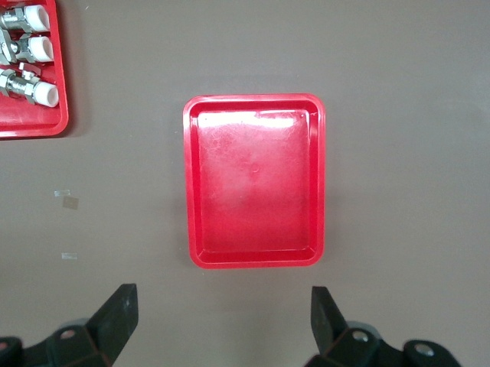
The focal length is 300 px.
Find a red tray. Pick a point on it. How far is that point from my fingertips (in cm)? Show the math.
Where the fingertips would meet: pixel (227, 292), depth ≈ 16.4 cm
Red tray: pixel (254, 148), depth ≈ 58.2 cm
Ahead = object depth − fingertip depth = 58.2 − 16.4 = 41.8 cm
Right of the fingertips ≈ 2.6 cm
Down from the fingertips ≈ -13.0 cm
Distance = √(ahead² + right² + down²) = √(41.8² + 2.6² + (-13.0)²) = 43.9 cm
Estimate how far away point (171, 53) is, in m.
0.557
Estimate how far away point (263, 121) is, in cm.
57.5
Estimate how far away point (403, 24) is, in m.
0.555
